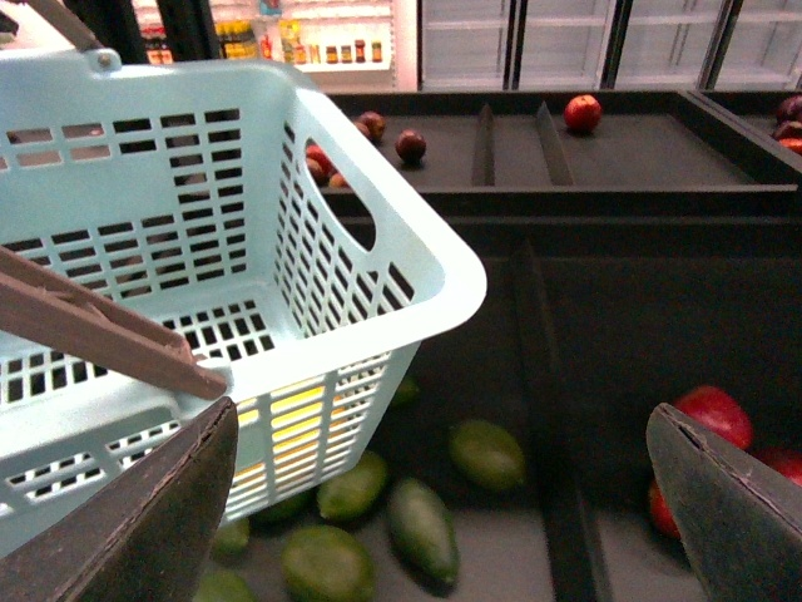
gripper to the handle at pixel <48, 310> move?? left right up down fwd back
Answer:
left 4.0 inches; up 0.1 inches; forward 1.4 inches
